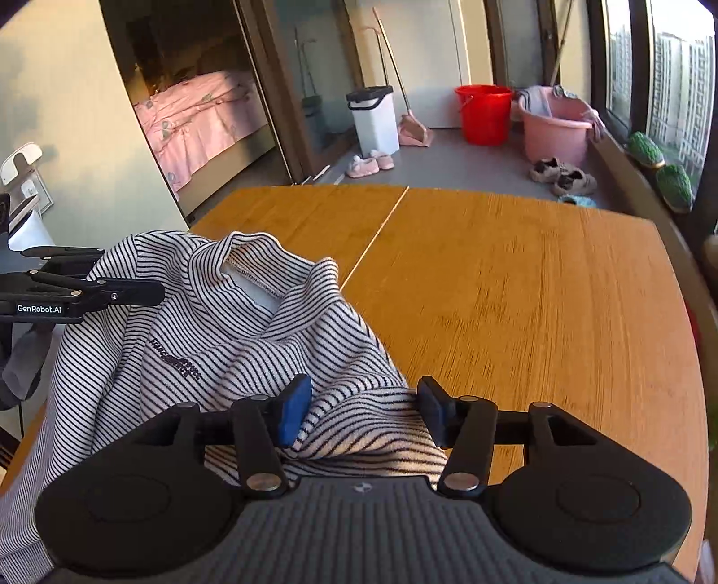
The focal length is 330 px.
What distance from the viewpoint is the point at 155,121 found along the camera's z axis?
3.729 feet

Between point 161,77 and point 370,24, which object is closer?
point 370,24

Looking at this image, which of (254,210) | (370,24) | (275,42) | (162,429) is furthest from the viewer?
(370,24)

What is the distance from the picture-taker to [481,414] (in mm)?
81

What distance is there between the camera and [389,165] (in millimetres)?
1591

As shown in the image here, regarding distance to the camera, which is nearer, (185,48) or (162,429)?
(162,429)

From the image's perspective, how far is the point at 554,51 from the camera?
4.232ft

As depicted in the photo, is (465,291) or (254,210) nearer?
(465,291)

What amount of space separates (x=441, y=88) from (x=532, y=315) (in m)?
2.078

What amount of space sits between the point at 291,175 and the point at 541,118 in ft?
4.052

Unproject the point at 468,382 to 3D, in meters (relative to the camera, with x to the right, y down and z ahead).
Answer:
(0.064, 0.048, 0.192)

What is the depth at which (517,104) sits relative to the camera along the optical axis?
1533mm

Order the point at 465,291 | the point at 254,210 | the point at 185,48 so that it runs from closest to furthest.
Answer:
1. the point at 465,291
2. the point at 254,210
3. the point at 185,48

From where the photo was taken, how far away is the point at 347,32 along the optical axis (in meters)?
1.563

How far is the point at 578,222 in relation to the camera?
0.900 feet

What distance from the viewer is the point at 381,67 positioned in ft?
5.677

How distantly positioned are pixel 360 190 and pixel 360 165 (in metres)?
1.290

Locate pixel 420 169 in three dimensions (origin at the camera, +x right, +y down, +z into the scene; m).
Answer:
(0.287, -0.671, 1.560)

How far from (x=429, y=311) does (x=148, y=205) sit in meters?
0.784

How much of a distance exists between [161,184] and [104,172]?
0.570 ft

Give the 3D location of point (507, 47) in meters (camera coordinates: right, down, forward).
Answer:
(0.871, -1.538, 1.425)

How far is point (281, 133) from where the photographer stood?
1.367m

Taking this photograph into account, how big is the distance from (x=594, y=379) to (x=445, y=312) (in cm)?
11.5
